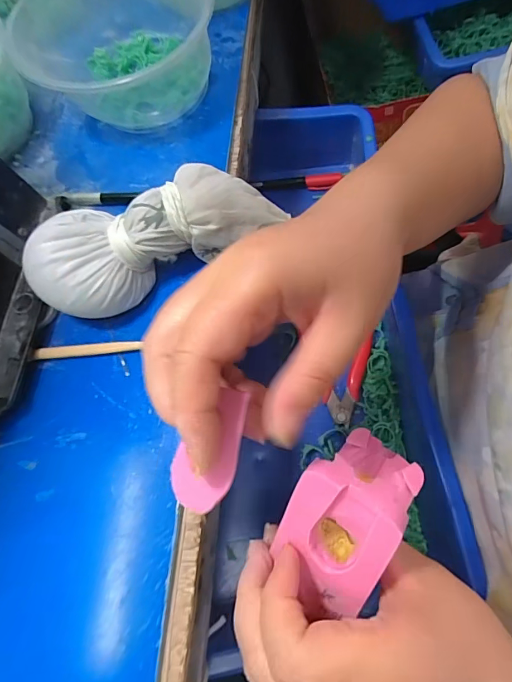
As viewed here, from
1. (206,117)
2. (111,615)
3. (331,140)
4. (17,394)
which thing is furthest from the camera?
(331,140)

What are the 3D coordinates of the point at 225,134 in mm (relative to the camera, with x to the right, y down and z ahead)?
(-18, -156, 302)

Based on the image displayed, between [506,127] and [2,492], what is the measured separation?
368 millimetres

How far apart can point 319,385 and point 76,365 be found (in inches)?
6.75

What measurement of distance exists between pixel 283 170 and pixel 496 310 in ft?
0.897

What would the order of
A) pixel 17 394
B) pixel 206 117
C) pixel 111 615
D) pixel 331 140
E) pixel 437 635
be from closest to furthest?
pixel 437 635 < pixel 111 615 < pixel 17 394 < pixel 206 117 < pixel 331 140

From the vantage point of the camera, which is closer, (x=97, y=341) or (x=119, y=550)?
(x=119, y=550)

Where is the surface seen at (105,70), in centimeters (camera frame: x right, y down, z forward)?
(-10.6, -20.3, 31.4)

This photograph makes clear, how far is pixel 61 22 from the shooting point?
0.336m

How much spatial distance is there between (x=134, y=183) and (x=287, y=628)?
279 mm

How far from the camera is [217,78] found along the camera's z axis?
318 mm

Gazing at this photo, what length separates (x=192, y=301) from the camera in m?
0.159

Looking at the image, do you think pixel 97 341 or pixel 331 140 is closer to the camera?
pixel 97 341

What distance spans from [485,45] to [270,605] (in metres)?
0.631

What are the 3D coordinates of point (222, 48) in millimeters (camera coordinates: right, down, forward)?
(-24, -243, 329)

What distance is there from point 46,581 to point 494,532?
257mm

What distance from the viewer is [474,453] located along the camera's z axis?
27.3cm

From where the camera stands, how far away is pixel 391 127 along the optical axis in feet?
1.798

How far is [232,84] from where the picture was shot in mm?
317

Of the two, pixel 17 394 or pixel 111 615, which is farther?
pixel 17 394

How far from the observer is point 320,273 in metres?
0.147

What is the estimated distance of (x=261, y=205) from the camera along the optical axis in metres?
0.252

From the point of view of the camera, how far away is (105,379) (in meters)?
0.262
